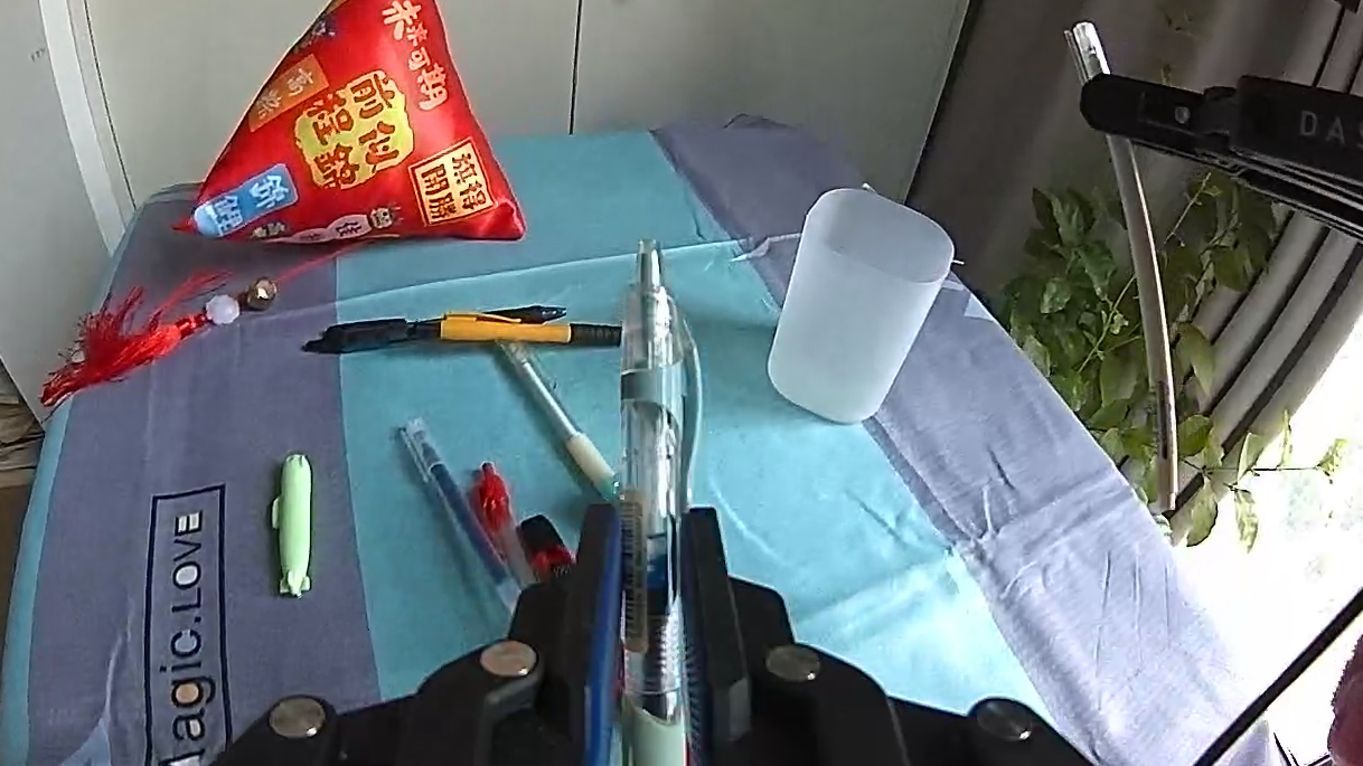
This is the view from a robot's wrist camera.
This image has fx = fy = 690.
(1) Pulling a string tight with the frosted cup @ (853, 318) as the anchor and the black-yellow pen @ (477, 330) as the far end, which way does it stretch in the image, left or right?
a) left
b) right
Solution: a
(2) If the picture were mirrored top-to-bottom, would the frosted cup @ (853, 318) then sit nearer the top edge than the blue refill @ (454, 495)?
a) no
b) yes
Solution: a
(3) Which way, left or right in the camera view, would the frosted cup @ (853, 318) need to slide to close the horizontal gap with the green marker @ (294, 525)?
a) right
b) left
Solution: b
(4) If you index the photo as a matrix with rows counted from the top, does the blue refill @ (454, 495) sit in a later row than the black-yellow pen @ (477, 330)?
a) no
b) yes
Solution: b
